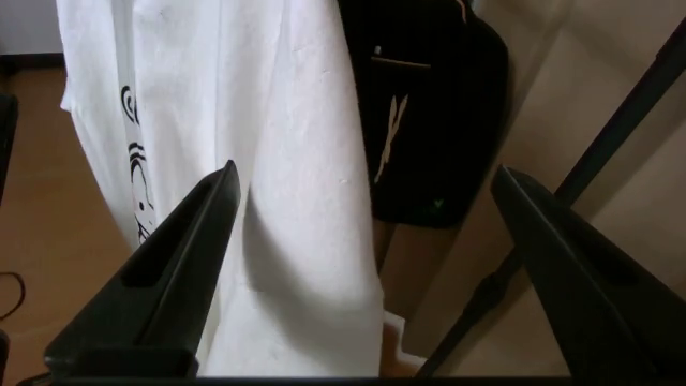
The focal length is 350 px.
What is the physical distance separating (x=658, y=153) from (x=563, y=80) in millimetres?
160

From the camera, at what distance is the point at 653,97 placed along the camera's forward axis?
260 mm

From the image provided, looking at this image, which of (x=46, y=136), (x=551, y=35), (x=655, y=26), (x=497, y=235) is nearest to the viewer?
(x=655, y=26)

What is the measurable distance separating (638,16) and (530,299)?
1.619 feet

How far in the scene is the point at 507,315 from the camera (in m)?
0.72

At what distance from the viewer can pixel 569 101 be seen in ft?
1.69

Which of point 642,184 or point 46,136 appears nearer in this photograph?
point 642,184

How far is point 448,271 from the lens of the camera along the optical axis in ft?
2.86

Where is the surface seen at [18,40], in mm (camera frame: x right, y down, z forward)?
(-1735, -825, 1791)

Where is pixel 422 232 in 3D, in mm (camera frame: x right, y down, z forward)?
(202, 95, 881)

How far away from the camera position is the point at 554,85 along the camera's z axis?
20.79 inches

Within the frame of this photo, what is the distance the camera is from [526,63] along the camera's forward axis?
560mm

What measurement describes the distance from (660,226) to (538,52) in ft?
1.00

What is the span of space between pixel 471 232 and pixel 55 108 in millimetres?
2043

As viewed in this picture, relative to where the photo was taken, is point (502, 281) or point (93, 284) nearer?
point (502, 281)

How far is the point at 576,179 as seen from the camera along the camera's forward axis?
0.32 metres

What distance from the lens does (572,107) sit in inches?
20.23

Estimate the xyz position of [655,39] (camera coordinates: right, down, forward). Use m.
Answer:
(0.375, -0.188, 0.410)

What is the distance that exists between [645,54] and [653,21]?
36 mm

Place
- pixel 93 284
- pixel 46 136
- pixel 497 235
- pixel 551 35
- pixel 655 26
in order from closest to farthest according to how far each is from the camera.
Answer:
pixel 655 26 → pixel 551 35 → pixel 497 235 → pixel 93 284 → pixel 46 136

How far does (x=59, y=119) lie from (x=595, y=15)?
209.7cm

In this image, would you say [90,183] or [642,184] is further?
[90,183]

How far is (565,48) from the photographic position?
1.641 ft
